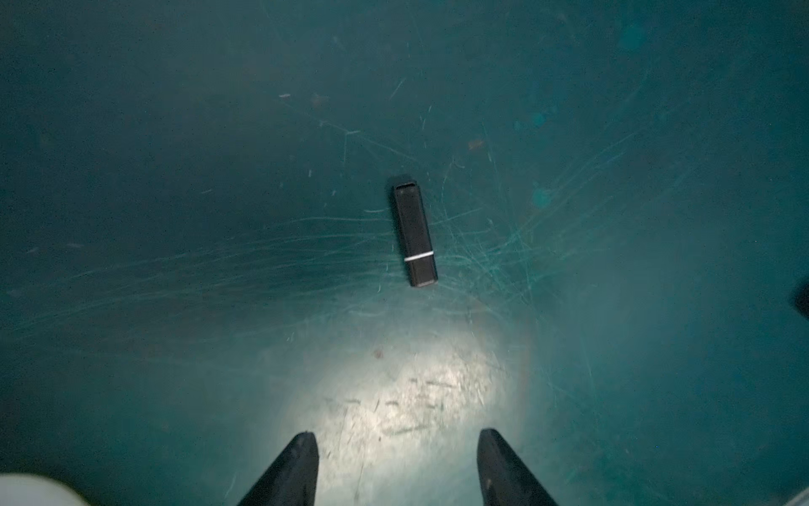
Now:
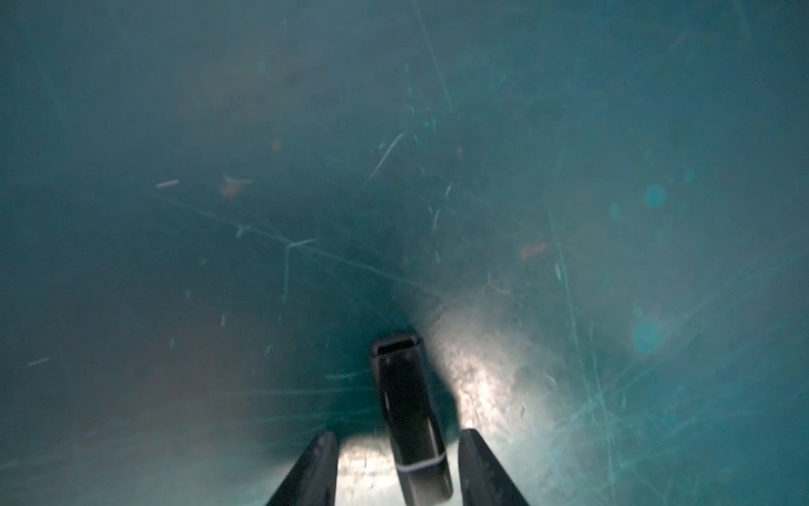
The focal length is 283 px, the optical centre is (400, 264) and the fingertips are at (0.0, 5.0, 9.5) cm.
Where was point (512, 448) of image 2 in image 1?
[469, 262]
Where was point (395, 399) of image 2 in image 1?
[405, 215]
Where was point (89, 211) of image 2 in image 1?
[243, 108]
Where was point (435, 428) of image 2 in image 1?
[427, 236]
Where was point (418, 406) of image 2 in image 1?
[418, 221]
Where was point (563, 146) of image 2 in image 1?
[488, 89]
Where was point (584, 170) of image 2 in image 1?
[499, 102]
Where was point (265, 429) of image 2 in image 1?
[331, 241]
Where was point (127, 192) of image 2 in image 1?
[263, 98]
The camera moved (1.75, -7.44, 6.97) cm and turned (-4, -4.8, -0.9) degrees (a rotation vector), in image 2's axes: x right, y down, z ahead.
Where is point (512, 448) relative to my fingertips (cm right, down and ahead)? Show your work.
Same point in image 1: (469, 262)
Lens distortion: small
Without the rotation = (469, 262) rotated by (4, 4.8, 0.9) degrees = (495, 243)
Shift in y = 243 - 448 = -205 px
Pixels from centre = 243 - 264 = -21 px
Depth = (focal length * move down - pixels from centre * move ahead) / shift = (283 * (-7.44) - (-21) * 6.97) / (-205) = (-2105.52 - (-146.37)) / (-205) = -1959.15 / (-205) = 9.6 cm
Right of the camera ~ 3.8 cm
Down from the camera ~ 5.8 cm
Offset = (right, down, depth) - fingertips = (3.8, 5.8, 9.6) - (0.0, 5.0, 9.5) = (3.8, 0.8, 0.1) cm
Between the fingers? maybe
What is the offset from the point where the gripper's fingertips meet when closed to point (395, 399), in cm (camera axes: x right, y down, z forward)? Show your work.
Same point in image 1: (405, 215)
Lens distortion: small
Without the rotation = (405, 215) rotated by (4, 4.8, 0.9) degrees = (430, 194)
Shift in y = 194 - 399 = -205 px
Pixels from centre = 194 - 264 = -70 px
Depth = (focal length * move down - pixels from centre * move ahead) / shift = (283 * (-7.44) - (-70) * 6.97) / (-205) = (-2105.52 - (-487.9)) / (-205) = -1617.62 / (-205) = 7.9 cm
Right of the camera ~ -0.2 cm
Down from the camera ~ 3.5 cm
Offset = (right, down, depth) - fingertips = (-0.2, 3.5, 7.9) - (0.0, 5.0, 9.5) = (-0.2, -1.5, -1.6) cm
Between the fingers? no
